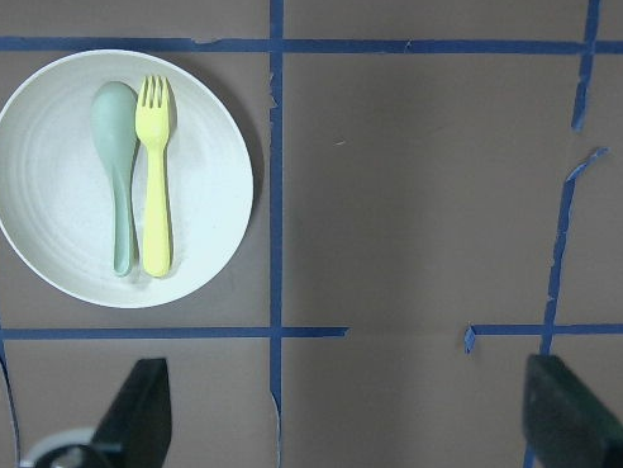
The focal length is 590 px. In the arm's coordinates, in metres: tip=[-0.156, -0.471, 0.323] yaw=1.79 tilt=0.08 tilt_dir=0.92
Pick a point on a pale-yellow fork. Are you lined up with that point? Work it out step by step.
Pale-yellow fork: pixel (155, 178)
Spot straight below the gripper: (305, 167)
Gap right in the image ~ -0.118 m
Gap up in the image ~ -0.004 m
Image right, in the arm's axes = (cos(yaw), sin(yaw)) = (cos(1.79), sin(1.79)) = (-0.217, 0.976)
Image up, in the arm's axes = (-sin(yaw), cos(yaw)) = (-0.976, -0.217)
Move = gap right * image right + gap up * image up = -0.118 * (-0.217, 0.976) + (-0.004) * (-0.976, -0.217) = (0.030, -0.114) m
Target = tip + move = (-0.156, -0.471) + (0.030, -0.114) = (-0.126, -0.585) m
Length of the move = sqrt(0.030**2 + (-0.114)**2) = 0.118 m
Lined up (within 0.02 m)? 0.118 >= 0.02, so no
